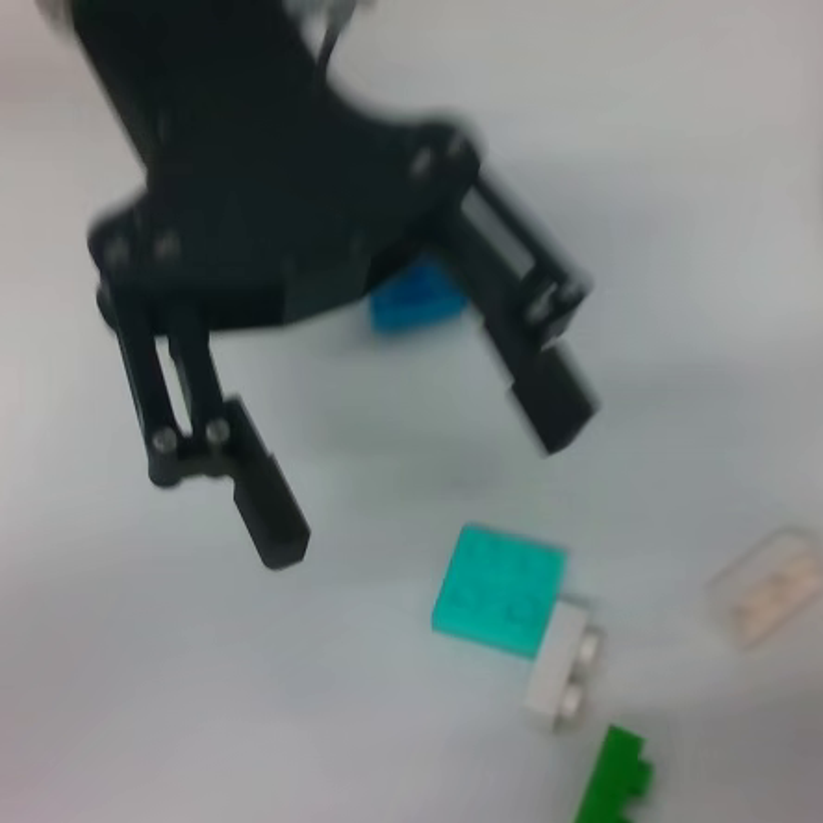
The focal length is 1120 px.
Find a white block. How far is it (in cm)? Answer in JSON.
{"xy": [569, 644], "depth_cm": 30.0}
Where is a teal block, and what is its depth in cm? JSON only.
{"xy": [501, 588], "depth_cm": 31.4}
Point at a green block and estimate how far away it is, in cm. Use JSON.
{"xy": [620, 779], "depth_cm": 28.0}
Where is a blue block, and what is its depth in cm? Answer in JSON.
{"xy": [417, 297], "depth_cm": 36.6}
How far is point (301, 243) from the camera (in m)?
0.225
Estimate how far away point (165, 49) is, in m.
0.241
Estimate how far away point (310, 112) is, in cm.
23.5
